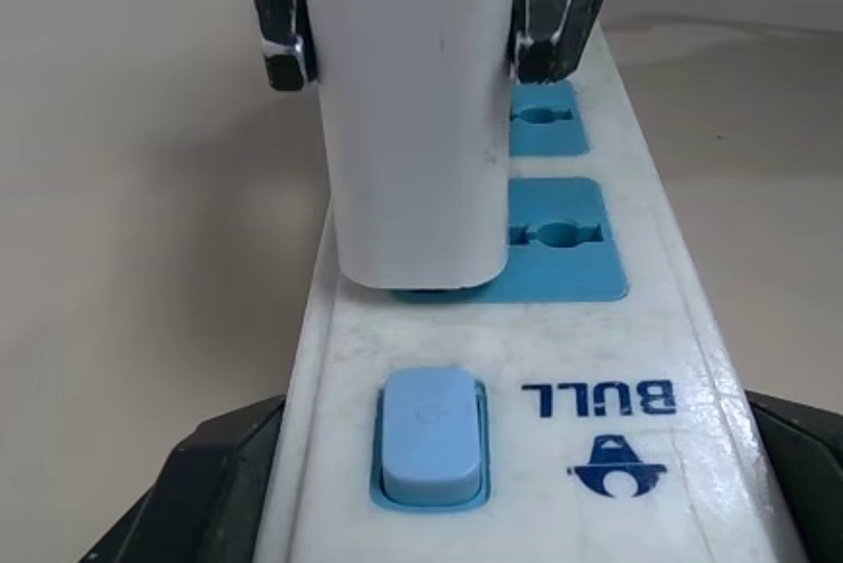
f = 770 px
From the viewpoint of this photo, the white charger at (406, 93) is 83 millimetres away.
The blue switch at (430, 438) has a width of 11 millimetres.
